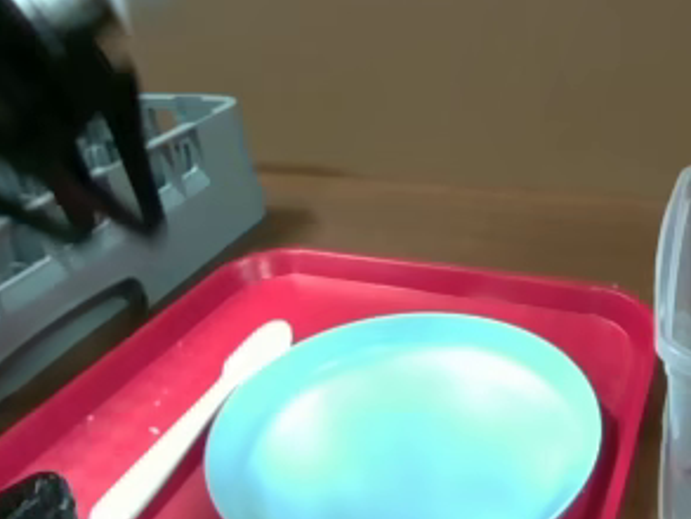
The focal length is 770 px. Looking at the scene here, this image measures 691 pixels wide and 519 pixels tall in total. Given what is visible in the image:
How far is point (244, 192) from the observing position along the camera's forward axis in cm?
62.9

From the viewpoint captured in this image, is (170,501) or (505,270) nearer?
(170,501)

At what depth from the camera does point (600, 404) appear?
0.379 metres

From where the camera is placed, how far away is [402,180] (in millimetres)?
690

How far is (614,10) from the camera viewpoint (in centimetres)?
53.9

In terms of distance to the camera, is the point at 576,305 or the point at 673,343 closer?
the point at 673,343

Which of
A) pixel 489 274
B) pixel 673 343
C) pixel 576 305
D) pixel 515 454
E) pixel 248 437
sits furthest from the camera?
pixel 489 274

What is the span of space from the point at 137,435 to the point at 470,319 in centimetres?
18.7

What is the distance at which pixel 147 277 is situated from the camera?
1.772 feet

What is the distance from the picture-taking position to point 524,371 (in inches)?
15.63

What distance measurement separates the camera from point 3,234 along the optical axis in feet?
1.475

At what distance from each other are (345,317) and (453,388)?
10.7 centimetres

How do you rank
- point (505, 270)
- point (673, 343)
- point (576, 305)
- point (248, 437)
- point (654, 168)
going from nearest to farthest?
1. point (673, 343)
2. point (248, 437)
3. point (576, 305)
4. point (505, 270)
5. point (654, 168)

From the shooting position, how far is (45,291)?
0.472 meters

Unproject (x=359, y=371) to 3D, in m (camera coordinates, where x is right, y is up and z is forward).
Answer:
(0.009, -0.062, 0.428)

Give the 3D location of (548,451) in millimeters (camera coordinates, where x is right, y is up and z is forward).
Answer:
(95, -90, 350)

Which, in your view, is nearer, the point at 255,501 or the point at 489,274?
the point at 255,501

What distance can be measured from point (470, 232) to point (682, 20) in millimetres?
219

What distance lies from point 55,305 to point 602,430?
1.051ft

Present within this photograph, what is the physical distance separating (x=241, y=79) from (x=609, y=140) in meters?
0.341

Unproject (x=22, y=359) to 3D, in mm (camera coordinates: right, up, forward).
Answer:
(-183, -57, 467)

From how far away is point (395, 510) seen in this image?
13.27 inches

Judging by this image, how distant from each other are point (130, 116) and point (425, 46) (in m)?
0.352
